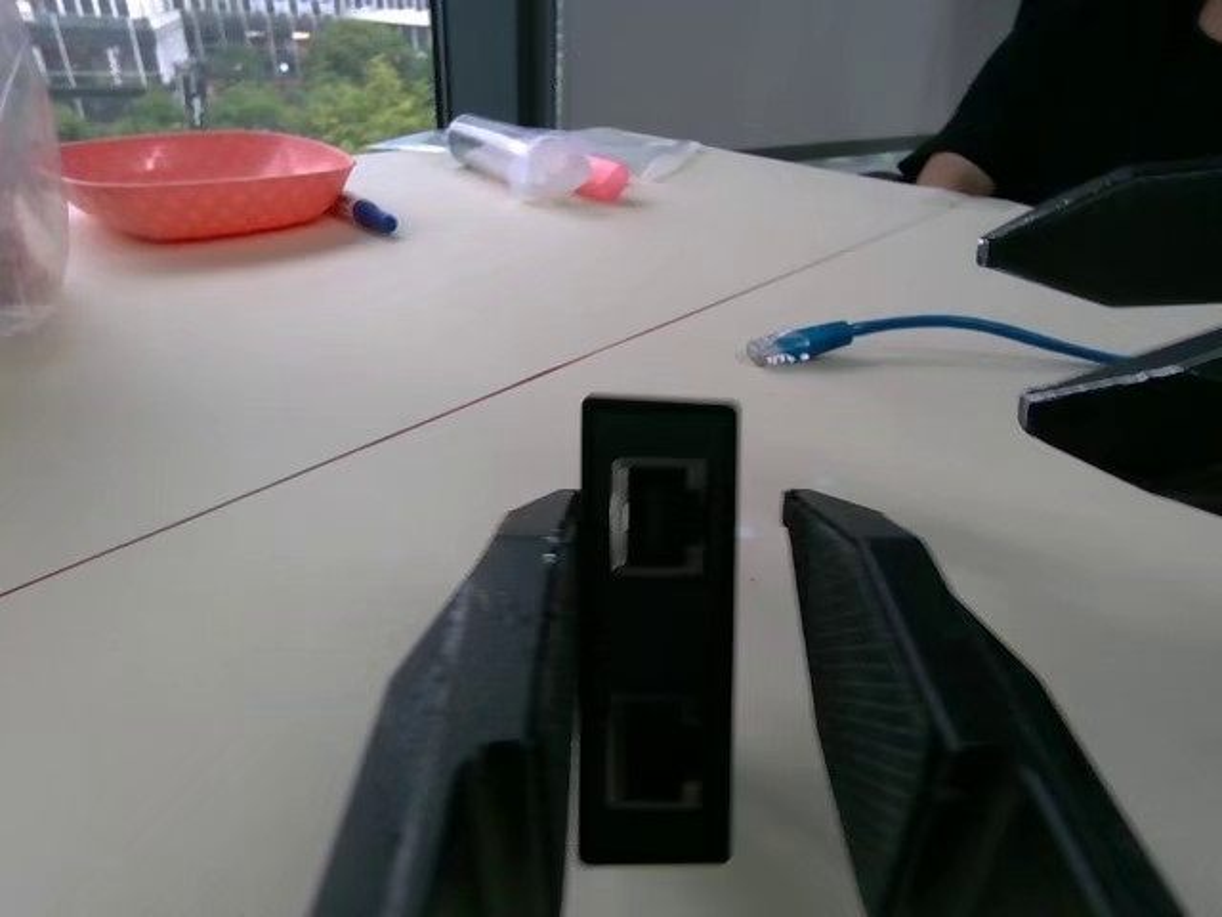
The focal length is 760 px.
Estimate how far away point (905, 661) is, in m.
0.065
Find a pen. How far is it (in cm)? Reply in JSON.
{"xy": [369, 214], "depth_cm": 45.3}
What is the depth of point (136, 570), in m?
0.187
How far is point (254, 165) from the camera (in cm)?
51.7
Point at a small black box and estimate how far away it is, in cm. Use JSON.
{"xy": [657, 631], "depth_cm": 9.2}
